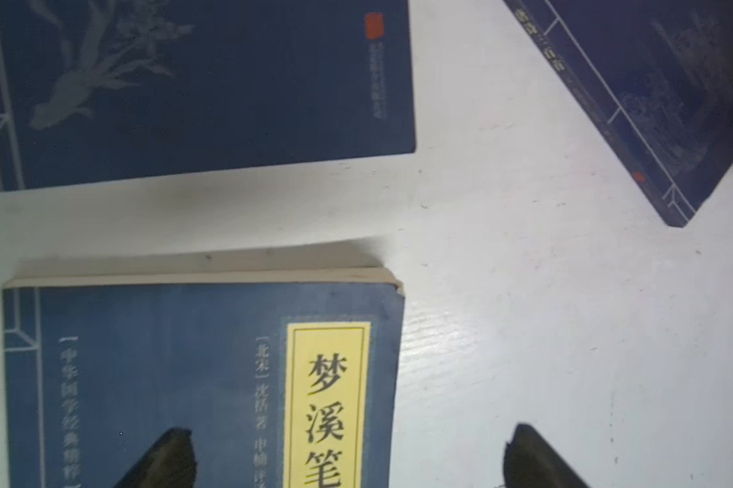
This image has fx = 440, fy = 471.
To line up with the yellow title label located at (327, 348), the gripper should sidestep left.
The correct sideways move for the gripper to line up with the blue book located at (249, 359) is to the left.
